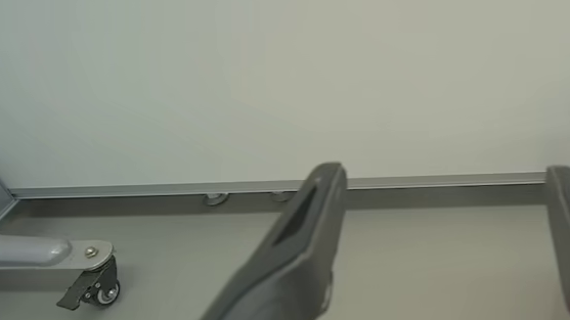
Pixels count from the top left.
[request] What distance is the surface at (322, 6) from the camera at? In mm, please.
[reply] I'd estimate 540 millimeters.
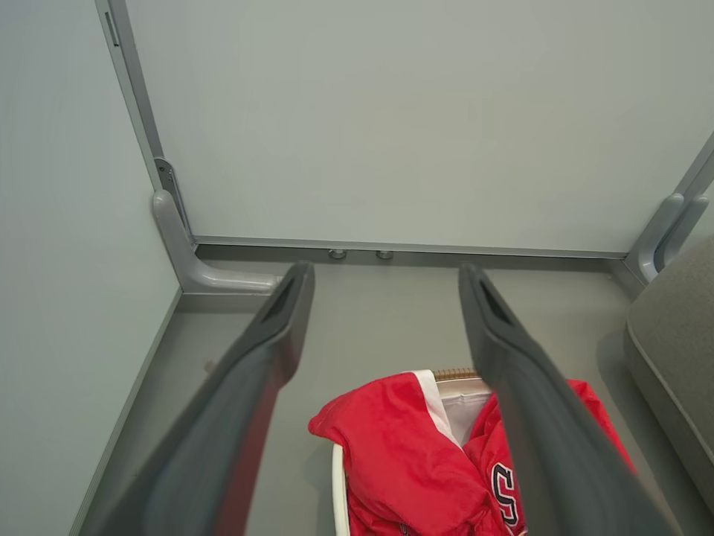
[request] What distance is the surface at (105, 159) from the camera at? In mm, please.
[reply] I'd estimate 393 millimeters.
